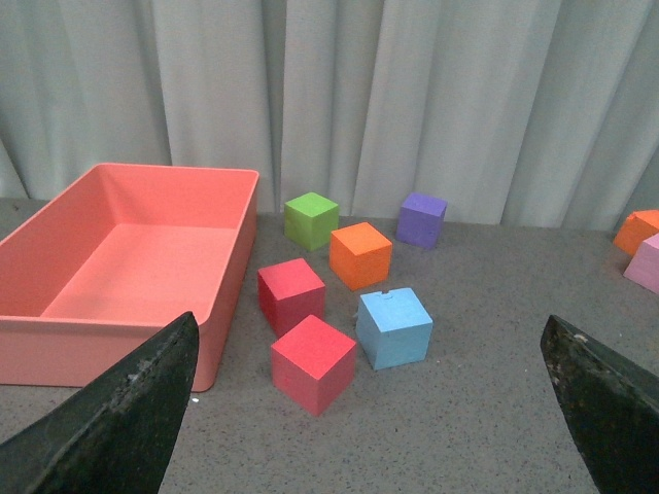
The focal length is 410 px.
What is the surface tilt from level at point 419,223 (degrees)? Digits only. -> 87
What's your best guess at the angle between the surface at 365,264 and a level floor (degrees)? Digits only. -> 90
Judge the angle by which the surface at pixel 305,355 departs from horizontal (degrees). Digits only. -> 2
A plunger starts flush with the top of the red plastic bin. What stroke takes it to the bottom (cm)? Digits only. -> 9.8
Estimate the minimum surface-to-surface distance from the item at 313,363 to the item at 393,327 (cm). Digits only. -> 3.0
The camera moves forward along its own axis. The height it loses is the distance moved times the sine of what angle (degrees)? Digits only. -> 33
